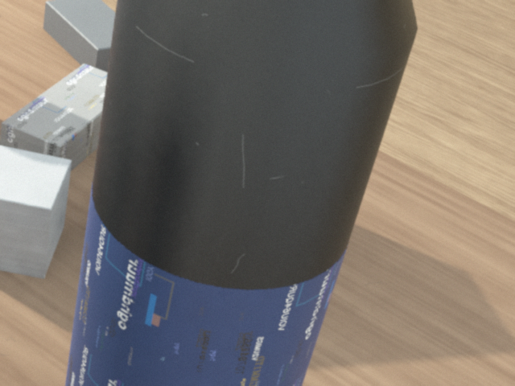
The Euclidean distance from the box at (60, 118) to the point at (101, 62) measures 108 mm.
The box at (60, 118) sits 591 mm from the camera.
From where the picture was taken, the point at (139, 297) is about 308 mm away.
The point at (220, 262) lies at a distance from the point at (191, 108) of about 51 mm.
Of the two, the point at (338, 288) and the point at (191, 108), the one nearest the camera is the point at (191, 108).
